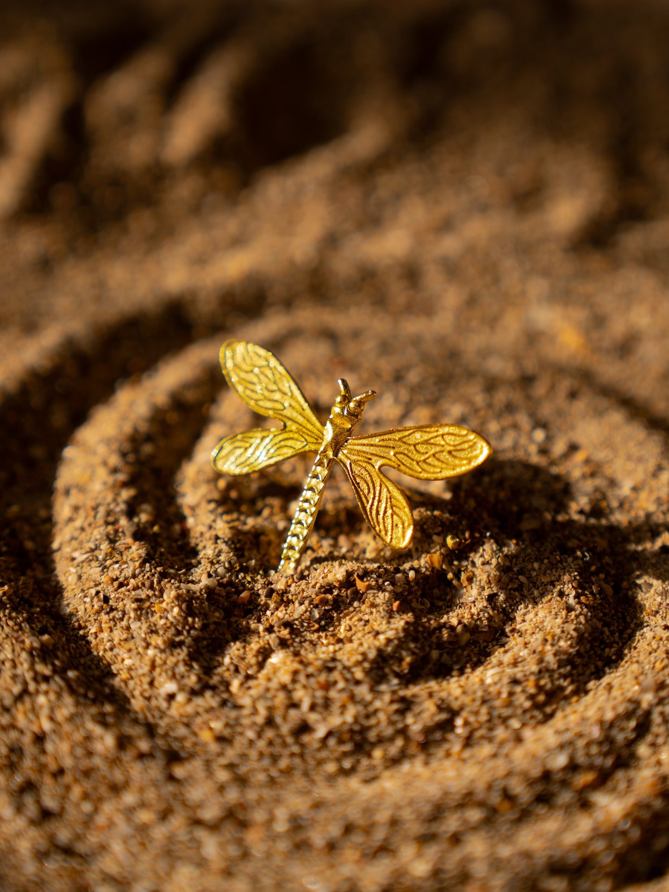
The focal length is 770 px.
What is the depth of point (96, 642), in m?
0.100
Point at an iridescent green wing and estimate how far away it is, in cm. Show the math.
Location: (265, 402)
Opposite edges: (253, 344), (274, 464)
Apparent size = sqrt((274 - 253)^2 + (464 - 344)^2) = 122 px
Physical size: about 1.7 cm
Depth = focal length * physical size / apparent size = 770 * 1.7 / 122 = 10.7 cm
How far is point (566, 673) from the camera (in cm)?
9.6
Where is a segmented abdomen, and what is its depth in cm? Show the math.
Location: (305, 513)
Opposite edges: (284, 572), (326, 455)
Apparent size = sqrt((326 - 284)^2 + (572 - 455)^2) = 124 px
Physical size: about 1.7 cm
Depth = focal length * physical size / apparent size = 770 * 1.7 / 124 = 10.6 cm
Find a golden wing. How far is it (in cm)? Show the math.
Location: (409, 460)
Opposite edges: (357, 498), (473, 432)
Apparent size = sqrt((473 - 357)^2 + (498 - 432)^2) = 133 px
Physical size: about 1.8 cm
Depth = focal length * physical size / apparent size = 770 * 1.8 / 133 = 10.4 cm
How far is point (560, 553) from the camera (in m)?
0.108
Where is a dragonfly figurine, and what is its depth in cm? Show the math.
Location: (334, 446)
Opposite edges: (228, 382), (463, 473)
Apparent size = sqrt((463 - 228)^2 + (473 - 382)^2) = 252 px
Physical size: about 3.5 cm
Depth = focal length * physical size / apparent size = 770 * 3.5 / 252 = 10.7 cm
